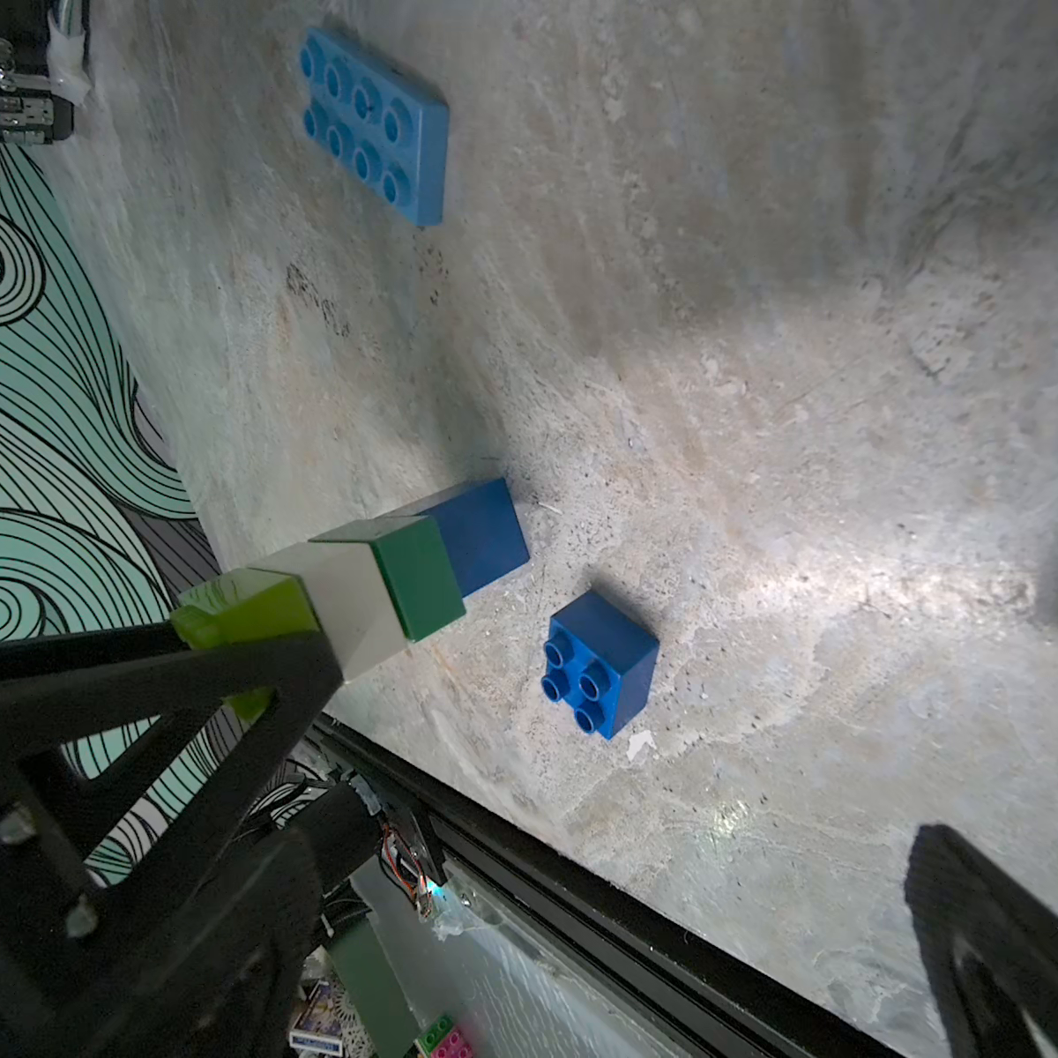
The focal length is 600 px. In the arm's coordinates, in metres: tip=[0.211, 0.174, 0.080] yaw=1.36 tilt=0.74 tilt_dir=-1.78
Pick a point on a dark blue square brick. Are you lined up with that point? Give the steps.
Dark blue square brick: pixel (603, 663)
Where the gripper would land if lowered straight down: (822, 628)
Gap right in the picture ~ -0.056 m
Gap up in the picture ~ -0.030 m
Picture right, in the arm's axes = (cos(yaw), sin(yaw)) = (cos(1.36), sin(1.36)) = (0.209, 0.978)
Picture up, in the arm's axes = (-sin(yaw), cos(yaw)) = (-0.978, 0.209)
Move = gap right * picture right + gap up * picture up = -0.056 * (0.209, 0.978) + (-0.030) * (-0.978, 0.209) = (0.018, -0.061) m
Target = tip + move = (0.211, 0.174) + (0.018, -0.061) = (0.229, 0.113) m
Length of the move = sqrt(0.018**2 + (-0.061)**2) = 0.064 m
Lined up (within 0.02 m)? 0.064 >= 0.02, so no
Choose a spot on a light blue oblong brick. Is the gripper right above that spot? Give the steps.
Light blue oblong brick: pixel (377, 125)
Where the gripper would land if lowered straight down: (822, 628)
Gap right in the picture ~ -0.153 m
Gap up in the picture ~ 0.107 m
Picture right, in the arm's axes = (cos(yaw), sin(yaw)) = (cos(1.36), sin(1.36)) = (0.209, 0.978)
Picture up, in the arm's axes = (-sin(yaw), cos(yaw)) = (-0.978, 0.209)
Move = gap right * picture right + gap up * picture up = -0.153 * (0.209, 0.978) + 0.107 * (-0.978, 0.209) = (-0.137, -0.127) m
Target = tip + move = (0.211, 0.174) + (-0.137, -0.127) = (0.074, 0.047) m
Length of the move = sqrt((-0.137)**2 + (-0.127)**2) = 0.187 m
Lined up (within 0.02 m)? 0.187 >= 0.02, so no
